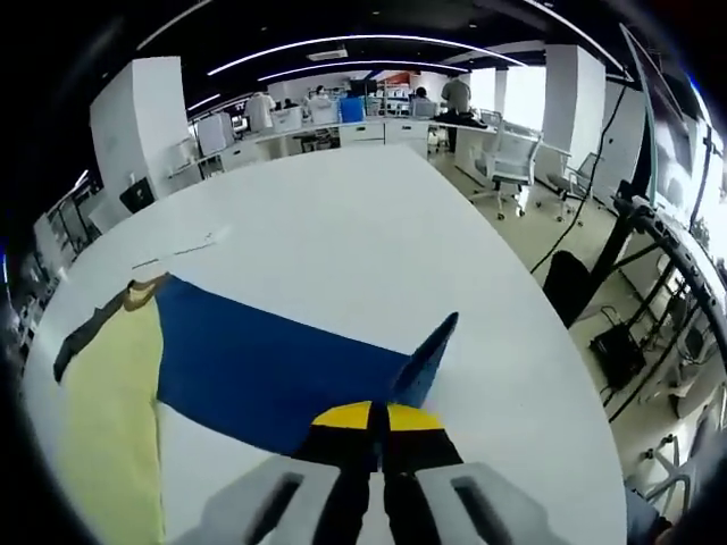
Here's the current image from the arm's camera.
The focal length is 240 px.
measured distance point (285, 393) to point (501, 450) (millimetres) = 176
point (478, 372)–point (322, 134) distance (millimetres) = 4640
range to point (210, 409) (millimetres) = 156
